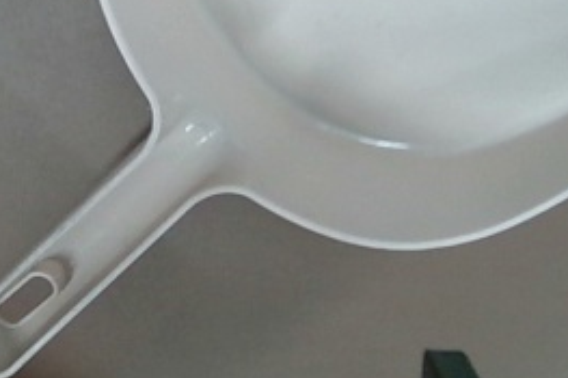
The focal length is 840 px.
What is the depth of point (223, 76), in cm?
34.5
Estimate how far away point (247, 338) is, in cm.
41.5
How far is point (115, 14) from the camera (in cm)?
31.2
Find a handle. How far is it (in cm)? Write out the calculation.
Position in the image: (7, 327)
Endpoints: (63, 222), (115, 278)
Apparent size = √((115 - 63)² + (278 - 222)²) = 76 px
True size ≈ 3.0 cm
Distance from the camera = focal length · true size / apparent size = 840 · 3.0 / 76 = 33.2 cm
